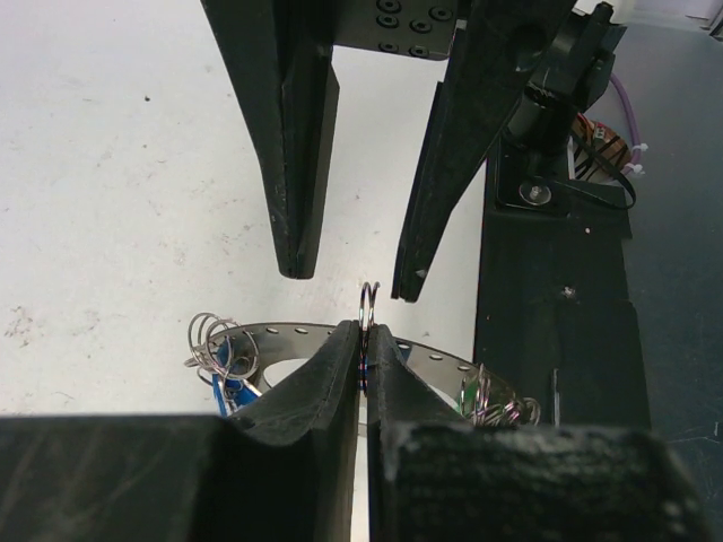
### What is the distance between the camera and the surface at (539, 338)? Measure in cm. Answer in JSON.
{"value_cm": 38.1}

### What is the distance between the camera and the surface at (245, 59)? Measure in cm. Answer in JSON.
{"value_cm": 11.1}

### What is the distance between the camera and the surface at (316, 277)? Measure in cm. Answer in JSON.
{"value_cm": 41.2}

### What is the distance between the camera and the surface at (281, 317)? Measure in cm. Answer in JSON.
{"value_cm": 39.2}

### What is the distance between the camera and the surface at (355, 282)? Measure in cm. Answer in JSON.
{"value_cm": 41.0}

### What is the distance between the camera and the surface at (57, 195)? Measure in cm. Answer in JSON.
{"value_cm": 45.7}

